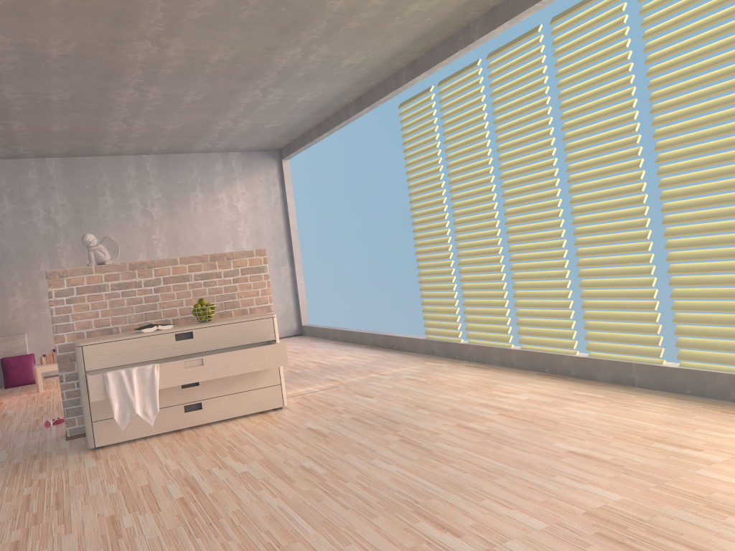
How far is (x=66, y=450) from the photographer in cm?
367

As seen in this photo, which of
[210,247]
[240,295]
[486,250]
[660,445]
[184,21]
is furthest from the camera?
[210,247]

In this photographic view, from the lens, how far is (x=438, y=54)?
491cm

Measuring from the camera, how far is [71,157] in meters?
7.33

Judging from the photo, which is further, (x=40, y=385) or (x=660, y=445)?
(x=40, y=385)

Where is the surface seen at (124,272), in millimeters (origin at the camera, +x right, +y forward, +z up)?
(-1568, 4109, 21)

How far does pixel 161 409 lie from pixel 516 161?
2776 mm

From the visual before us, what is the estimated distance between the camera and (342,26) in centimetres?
429

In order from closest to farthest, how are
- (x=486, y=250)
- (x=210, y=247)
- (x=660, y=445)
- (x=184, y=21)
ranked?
(x=660, y=445) → (x=184, y=21) → (x=486, y=250) → (x=210, y=247)

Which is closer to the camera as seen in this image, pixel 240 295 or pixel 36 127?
pixel 240 295

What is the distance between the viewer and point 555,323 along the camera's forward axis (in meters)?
4.15

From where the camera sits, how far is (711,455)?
240 centimetres

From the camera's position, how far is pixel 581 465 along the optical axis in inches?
96.6

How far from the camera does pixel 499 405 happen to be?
3.52 meters

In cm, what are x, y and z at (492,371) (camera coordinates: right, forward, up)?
(89, 452, -68)

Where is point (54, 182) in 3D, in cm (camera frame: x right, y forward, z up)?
(-356, 724, 106)

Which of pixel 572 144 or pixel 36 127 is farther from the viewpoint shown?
pixel 36 127

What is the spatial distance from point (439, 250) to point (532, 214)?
1.16 metres

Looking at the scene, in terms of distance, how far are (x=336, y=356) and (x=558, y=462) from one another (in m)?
3.75

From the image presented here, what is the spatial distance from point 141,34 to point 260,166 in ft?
14.1

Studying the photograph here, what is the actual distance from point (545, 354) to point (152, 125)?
4.40 meters

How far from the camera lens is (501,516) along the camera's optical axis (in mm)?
2086

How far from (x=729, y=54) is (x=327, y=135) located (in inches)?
186
